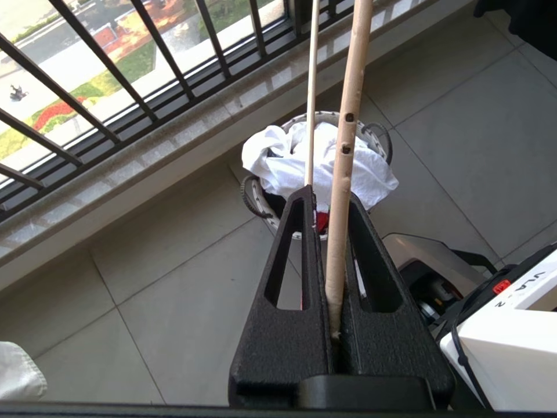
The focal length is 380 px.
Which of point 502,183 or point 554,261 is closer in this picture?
point 554,261

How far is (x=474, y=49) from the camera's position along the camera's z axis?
1.50 meters

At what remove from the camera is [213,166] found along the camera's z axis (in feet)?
4.74

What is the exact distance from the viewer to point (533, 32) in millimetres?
891

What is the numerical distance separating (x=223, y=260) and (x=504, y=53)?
136.8 centimetres

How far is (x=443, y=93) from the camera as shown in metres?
1.47

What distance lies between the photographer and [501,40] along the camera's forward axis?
4.925 feet

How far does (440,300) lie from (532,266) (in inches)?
28.74

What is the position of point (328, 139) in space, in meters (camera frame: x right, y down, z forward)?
(0.133, -0.190, 1.030)

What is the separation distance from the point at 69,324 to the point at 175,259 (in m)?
0.44

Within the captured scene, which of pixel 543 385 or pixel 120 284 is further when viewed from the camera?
pixel 120 284

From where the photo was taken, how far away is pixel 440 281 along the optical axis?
111.8 centimetres

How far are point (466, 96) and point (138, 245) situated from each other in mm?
1375

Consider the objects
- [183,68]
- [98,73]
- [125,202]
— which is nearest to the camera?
[98,73]

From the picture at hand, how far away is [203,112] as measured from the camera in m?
1.22

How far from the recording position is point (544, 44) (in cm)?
90.2

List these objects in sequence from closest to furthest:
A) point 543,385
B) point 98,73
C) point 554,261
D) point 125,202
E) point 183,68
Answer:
point 543,385 → point 554,261 → point 98,73 → point 183,68 → point 125,202

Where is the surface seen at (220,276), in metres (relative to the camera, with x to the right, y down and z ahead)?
(-0.211, 0.241, 1.370)

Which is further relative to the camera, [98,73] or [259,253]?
[259,253]

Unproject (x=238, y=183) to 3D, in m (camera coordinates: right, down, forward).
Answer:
(-0.153, -0.095, 1.440)

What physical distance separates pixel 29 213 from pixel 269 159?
768 millimetres

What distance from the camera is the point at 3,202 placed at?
1.13m

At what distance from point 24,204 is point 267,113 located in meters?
0.81
